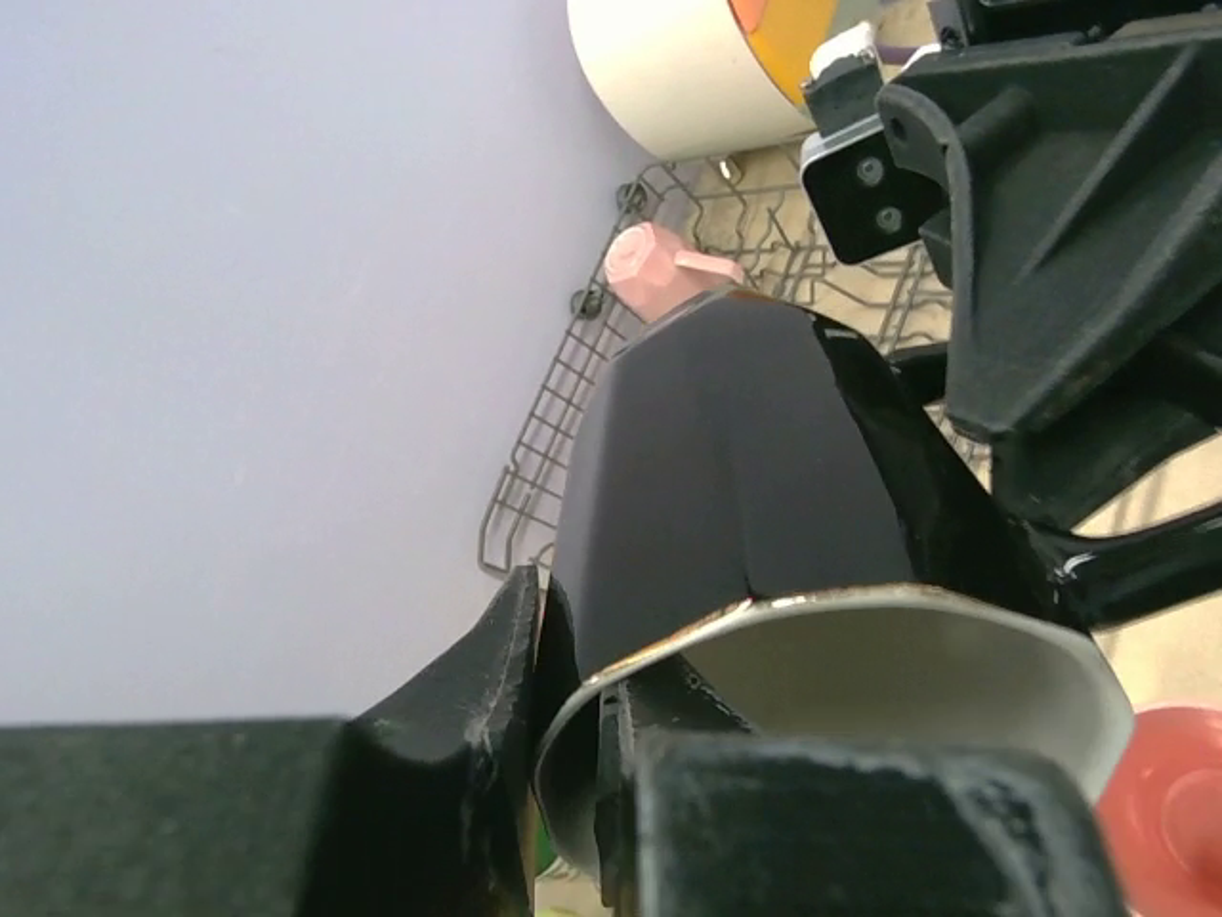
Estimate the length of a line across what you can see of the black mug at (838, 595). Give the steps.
Actual size ≈ 8.6 cm
Opposite edges: (554, 570), (1127, 621)
Size in the image = √((1127 - 554)² + (621 - 570)²) = 575 px
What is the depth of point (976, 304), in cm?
13.1
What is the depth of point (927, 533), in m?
0.098
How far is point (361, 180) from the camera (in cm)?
58.5
